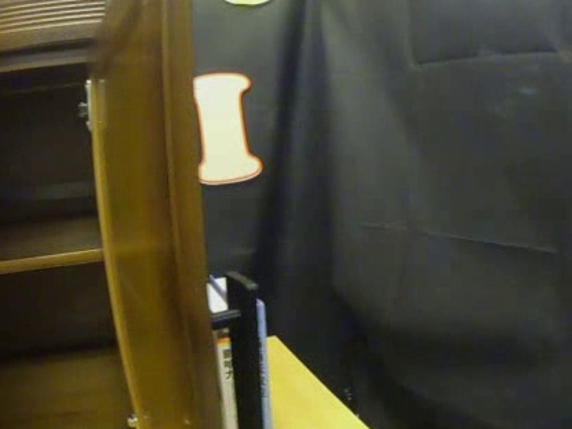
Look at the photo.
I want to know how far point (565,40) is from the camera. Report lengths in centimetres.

Point (565,40) sits about 51.5 centimetres away.

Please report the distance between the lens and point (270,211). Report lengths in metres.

Estimated at 1.149 metres.

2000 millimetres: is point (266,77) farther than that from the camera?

No.

